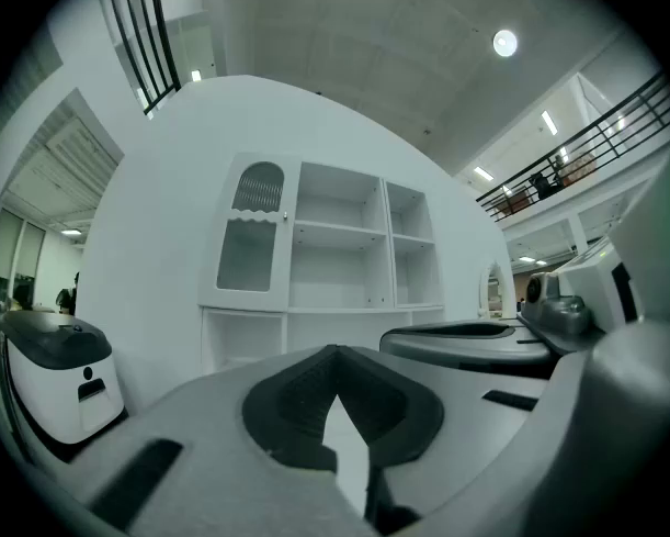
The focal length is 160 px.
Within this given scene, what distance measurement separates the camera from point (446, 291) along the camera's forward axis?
1.020m

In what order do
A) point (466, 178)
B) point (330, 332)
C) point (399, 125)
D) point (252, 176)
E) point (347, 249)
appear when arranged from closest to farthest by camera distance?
1. point (252, 176)
2. point (330, 332)
3. point (347, 249)
4. point (399, 125)
5. point (466, 178)

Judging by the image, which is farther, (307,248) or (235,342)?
(307,248)

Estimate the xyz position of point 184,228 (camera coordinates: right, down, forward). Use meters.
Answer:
(-0.789, -0.203, 0.684)

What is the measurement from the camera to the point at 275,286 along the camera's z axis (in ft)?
1.694

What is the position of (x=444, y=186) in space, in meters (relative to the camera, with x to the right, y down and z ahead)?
(1.057, -0.791, 1.323)

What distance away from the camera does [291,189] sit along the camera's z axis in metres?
0.602

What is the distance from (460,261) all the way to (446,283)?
0.897 ft

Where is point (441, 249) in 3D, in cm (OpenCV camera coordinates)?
(78.0, -13.4, 108.8)

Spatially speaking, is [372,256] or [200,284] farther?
[372,256]

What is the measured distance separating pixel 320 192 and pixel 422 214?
1.912ft

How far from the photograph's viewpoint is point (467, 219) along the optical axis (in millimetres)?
1305

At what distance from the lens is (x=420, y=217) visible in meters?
0.848

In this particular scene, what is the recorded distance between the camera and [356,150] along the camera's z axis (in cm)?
110.5

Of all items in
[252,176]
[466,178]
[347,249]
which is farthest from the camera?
[466,178]

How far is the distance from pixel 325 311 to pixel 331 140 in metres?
1.235

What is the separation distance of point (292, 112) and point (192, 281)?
4.831ft

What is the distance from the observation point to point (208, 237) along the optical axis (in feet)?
1.601

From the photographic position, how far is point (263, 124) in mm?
958

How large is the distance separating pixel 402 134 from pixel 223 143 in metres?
4.994

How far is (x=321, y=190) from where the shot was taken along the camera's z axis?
85.8cm

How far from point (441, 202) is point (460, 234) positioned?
319 mm

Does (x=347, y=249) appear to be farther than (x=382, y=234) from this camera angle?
Yes
